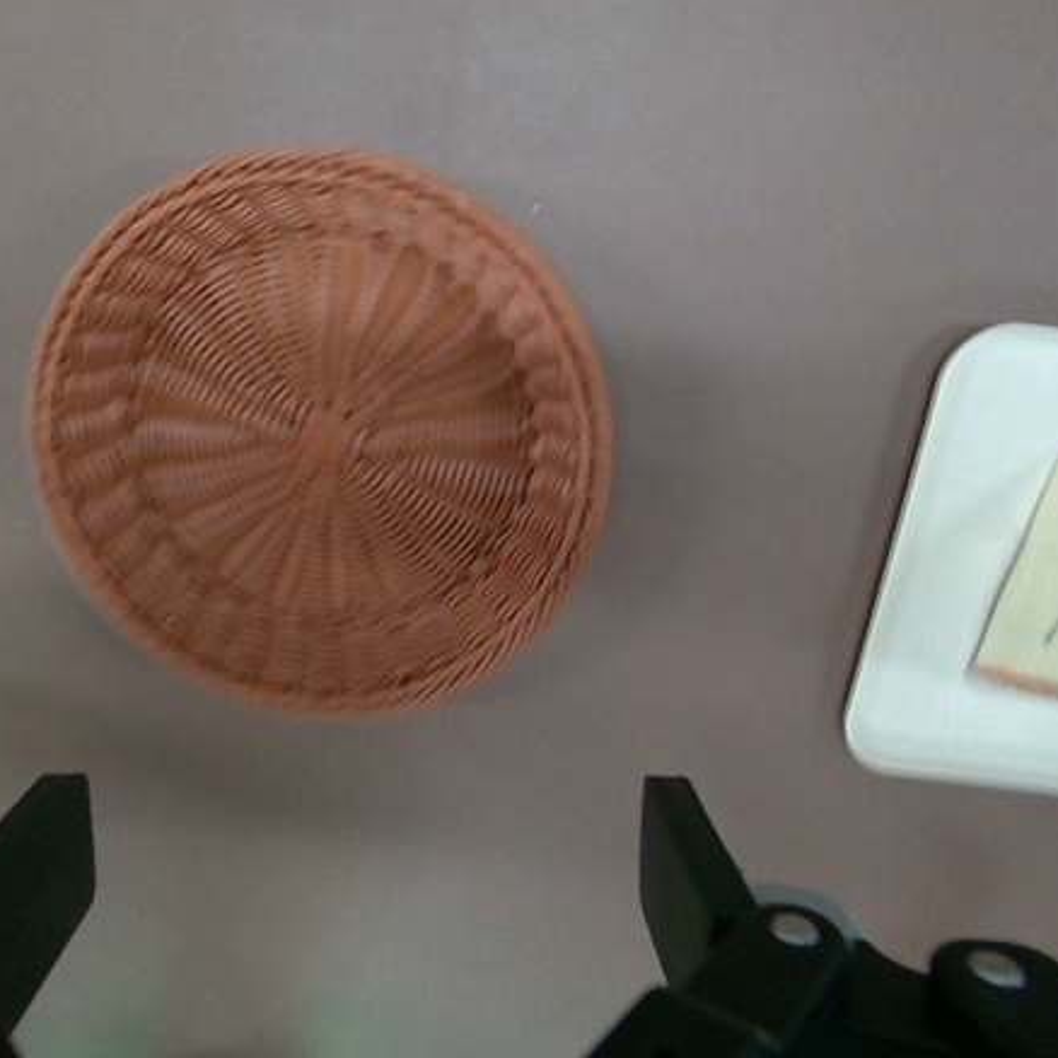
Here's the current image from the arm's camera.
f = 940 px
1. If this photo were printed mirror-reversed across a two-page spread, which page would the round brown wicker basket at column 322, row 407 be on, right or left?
right
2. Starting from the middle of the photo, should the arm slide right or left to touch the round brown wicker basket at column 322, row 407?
left
